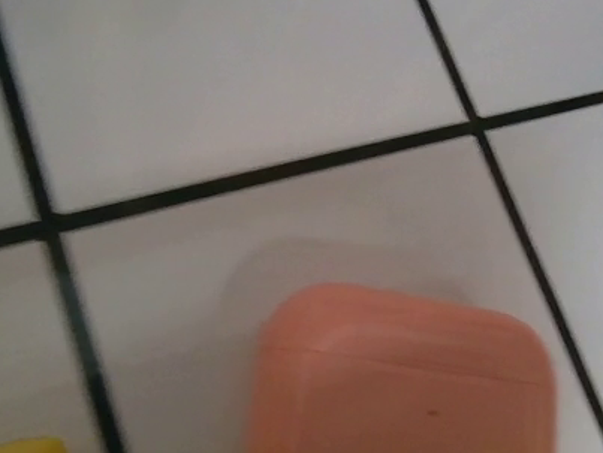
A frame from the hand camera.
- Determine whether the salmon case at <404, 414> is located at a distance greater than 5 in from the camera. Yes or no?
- No
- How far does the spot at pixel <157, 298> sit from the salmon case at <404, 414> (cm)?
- It's about 5.1 cm.
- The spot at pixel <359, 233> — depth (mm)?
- Somewhere near 130 mm.
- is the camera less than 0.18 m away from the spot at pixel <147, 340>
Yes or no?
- Yes
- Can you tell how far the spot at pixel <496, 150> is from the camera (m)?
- It's roughly 0.146 m from the lens.
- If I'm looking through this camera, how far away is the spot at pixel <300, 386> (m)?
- Close to 0.098 m.
